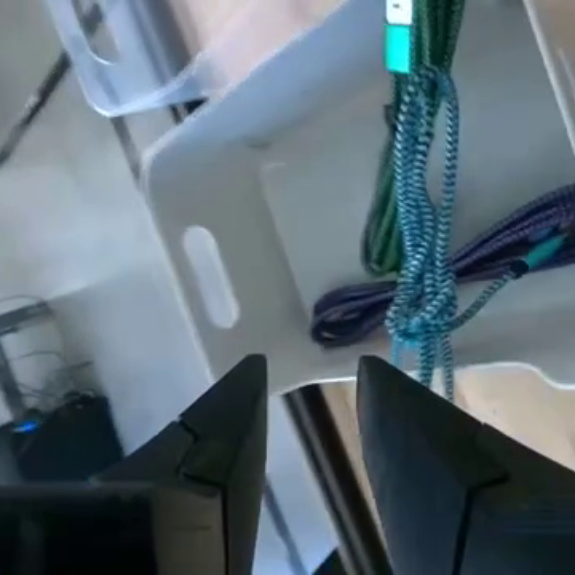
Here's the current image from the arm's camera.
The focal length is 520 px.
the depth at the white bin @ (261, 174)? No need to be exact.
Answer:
303 mm
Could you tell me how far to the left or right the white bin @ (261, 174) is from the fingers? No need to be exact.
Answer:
Left by 20 mm
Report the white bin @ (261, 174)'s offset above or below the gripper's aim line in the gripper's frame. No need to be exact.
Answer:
Up by 17 mm
